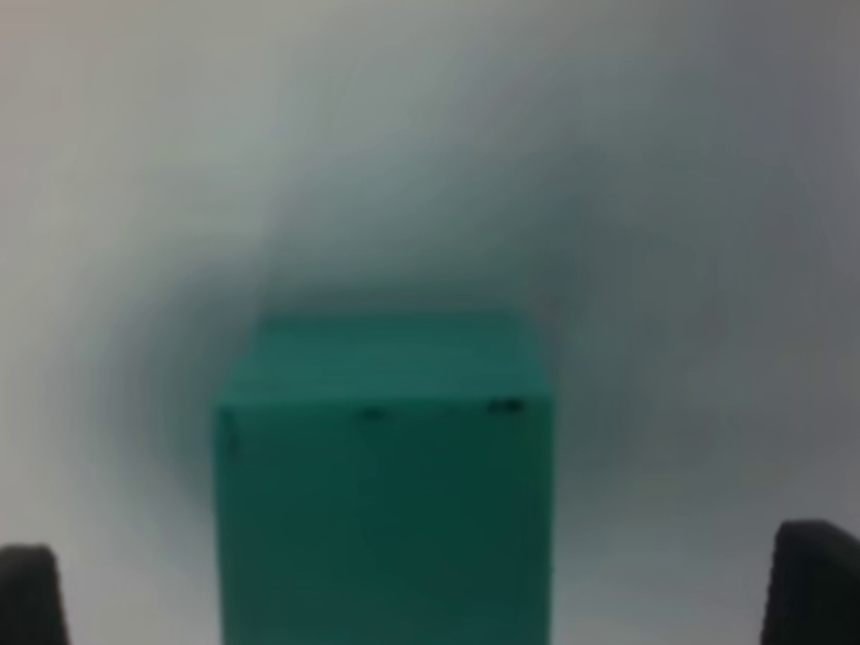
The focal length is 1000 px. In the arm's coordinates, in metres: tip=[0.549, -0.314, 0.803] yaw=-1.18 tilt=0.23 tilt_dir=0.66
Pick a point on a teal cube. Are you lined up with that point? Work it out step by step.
Teal cube: at (386, 503)
Going straight down, the gripper lands at: (393, 581)
Offset right in the picture ≈ -0.001 m
Offset up in the picture ≈ 0.011 m
Picture right, in the arm's axes = (cos(yaw), sin(yaw)) = (cos(-1.18), sin(-1.18)) = (0.381, -0.925)
Picture up, in the arm's axes = (-sin(yaw), cos(yaw)) = (0.925, 0.381)
Move = offset right × picture right + offset up × picture up = -0.001 × (0.381, -0.925) + 0.011 × (0.925, 0.381) = (0.010, 0.005) m
Goal = tip + move = (0.549, -0.314) + (0.010, 0.005) = (0.559, -0.309) m
Length of the move = √(0.010² + 0.005²) = 0.011 m
Lined up (within 0.02 m)? 0.011 < 0.02, so yes
